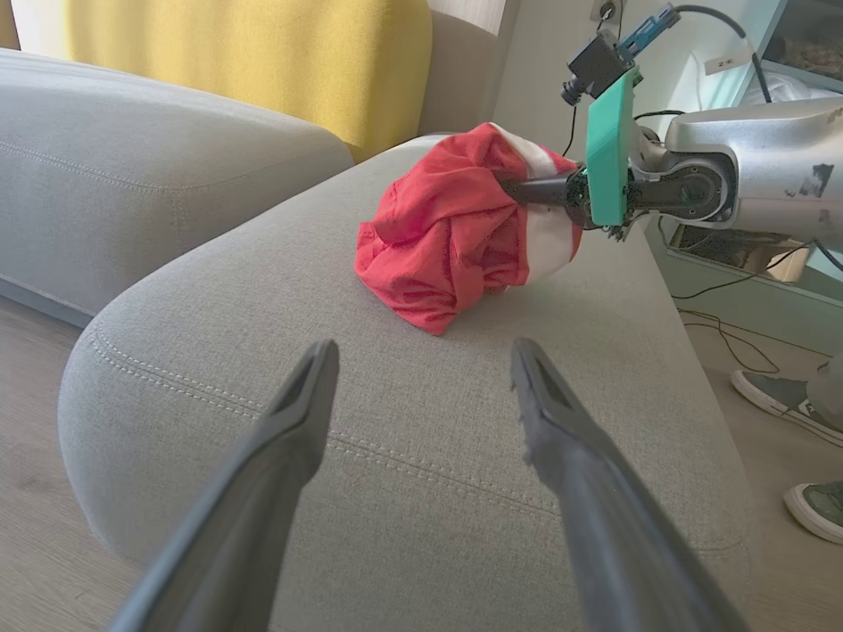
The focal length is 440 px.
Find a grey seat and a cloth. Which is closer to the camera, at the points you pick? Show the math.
Grey seat: at (428, 546), depth ≈ 26.9 cm
Cloth: at (452, 243), depth ≈ 31.6 cm
Compare the depths: 26.9 < 31.6
Closer: grey seat
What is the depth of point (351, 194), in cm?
55.3
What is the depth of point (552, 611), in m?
0.266
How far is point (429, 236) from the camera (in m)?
0.318
